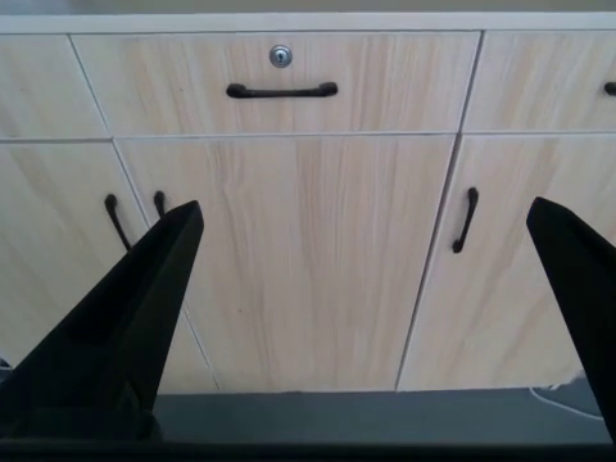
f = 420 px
Input: For my depth test, please say which of the spot at (267, 376) and the spot at (154, 58) is the farther object.
Output: The spot at (267, 376)
Input: The spot at (234, 377) is it farther from camera than the spot at (263, 318)? (Y/N)
Output: Y
Input: Who's farther from the camera here, the spot at (148, 34) or the spot at (27, 273)?
Output: The spot at (27, 273)
Input: distance from the spot at (267, 376) to the spot at (234, 377)? Report lengths in m.
Output: 0.090 m
